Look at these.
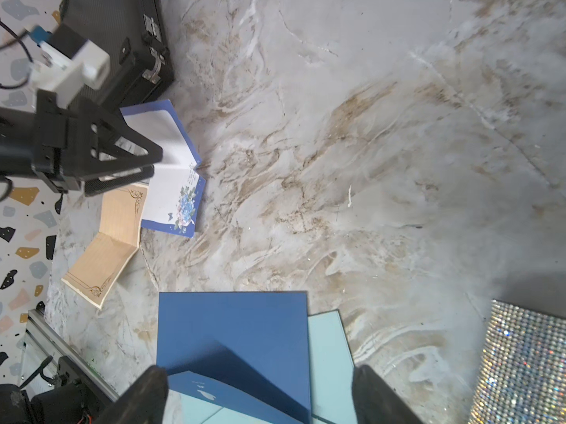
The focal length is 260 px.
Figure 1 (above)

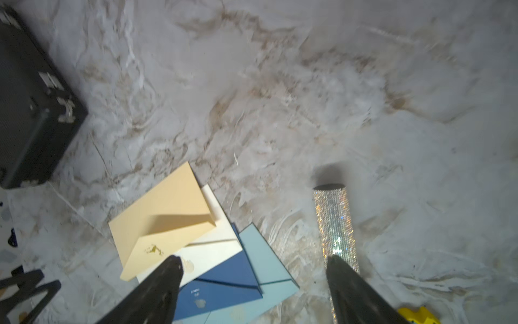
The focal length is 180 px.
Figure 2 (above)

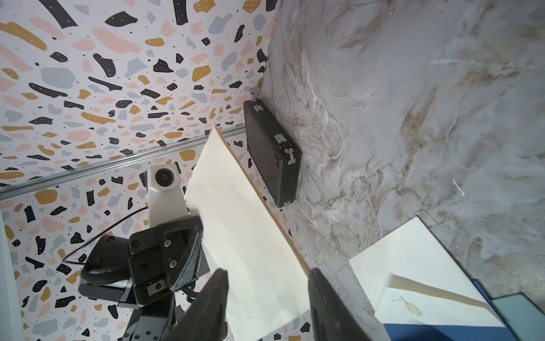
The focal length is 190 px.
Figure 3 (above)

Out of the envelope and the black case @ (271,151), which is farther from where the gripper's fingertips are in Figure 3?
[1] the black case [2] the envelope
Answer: 1
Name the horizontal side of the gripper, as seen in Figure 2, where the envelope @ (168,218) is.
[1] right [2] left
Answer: 2
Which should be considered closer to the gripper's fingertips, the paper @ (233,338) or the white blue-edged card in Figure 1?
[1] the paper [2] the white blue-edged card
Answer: 1
